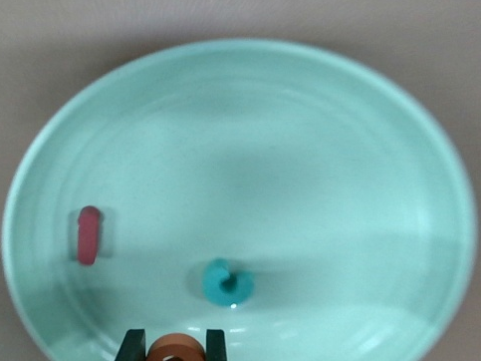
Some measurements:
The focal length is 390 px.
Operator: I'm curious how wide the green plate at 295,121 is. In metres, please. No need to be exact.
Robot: around 0.19 m
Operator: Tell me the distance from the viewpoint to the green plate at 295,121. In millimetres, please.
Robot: around 154 mm
